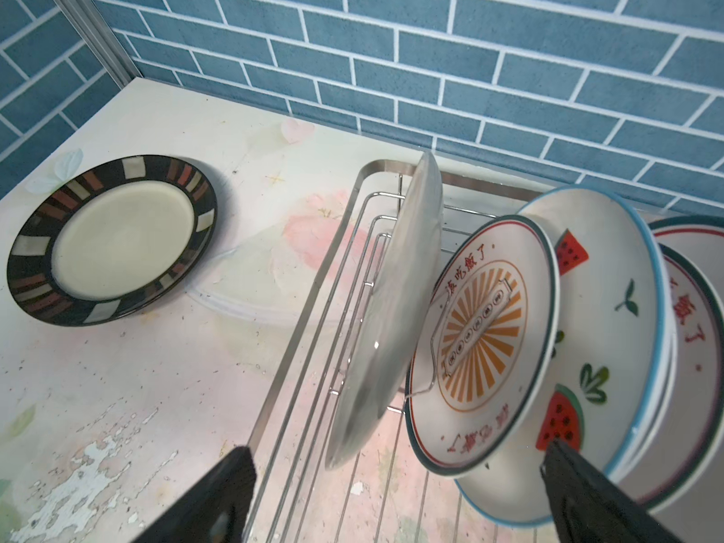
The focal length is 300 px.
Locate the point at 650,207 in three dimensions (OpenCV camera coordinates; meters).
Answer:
(0.406, -0.086, 0.391)

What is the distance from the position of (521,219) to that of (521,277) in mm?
40

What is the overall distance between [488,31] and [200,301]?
428 mm

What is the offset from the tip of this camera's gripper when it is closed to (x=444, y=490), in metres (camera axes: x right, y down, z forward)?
(0.065, 0.130, 0.169)

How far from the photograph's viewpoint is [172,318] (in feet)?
1.19

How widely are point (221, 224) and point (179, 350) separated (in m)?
0.15

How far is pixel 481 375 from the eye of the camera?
0.19 m

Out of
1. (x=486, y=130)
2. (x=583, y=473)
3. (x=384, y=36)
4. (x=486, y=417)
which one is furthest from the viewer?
(x=486, y=130)

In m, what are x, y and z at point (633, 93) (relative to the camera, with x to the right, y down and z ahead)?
(0.299, -0.184, 0.313)

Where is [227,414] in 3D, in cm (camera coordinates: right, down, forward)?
(-13.0, 13.2, 30.9)

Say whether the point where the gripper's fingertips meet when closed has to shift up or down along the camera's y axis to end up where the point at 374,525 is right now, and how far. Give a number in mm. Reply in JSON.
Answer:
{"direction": "down", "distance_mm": 151}

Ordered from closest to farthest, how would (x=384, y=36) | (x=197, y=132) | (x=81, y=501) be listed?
(x=81, y=501) → (x=384, y=36) → (x=197, y=132)

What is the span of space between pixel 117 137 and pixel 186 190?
191mm

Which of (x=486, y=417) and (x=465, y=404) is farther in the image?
(x=465, y=404)

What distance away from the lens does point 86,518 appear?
283mm

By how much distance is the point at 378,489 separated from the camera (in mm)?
267

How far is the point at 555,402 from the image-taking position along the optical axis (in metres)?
0.16

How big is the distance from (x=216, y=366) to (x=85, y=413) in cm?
12.5

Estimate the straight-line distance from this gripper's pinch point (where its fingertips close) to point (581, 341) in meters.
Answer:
0.13

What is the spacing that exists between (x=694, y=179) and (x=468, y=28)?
336mm

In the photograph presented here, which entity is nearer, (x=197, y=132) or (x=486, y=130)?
(x=486, y=130)

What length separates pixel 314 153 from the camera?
47.0 centimetres

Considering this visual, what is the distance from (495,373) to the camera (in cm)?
18.2

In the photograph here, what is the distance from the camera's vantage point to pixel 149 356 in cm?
34.3

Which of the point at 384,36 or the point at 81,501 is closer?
the point at 81,501

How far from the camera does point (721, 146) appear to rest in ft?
1.02

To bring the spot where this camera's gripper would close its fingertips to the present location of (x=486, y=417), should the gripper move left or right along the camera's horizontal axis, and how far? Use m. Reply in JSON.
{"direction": "right", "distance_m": 0.064}
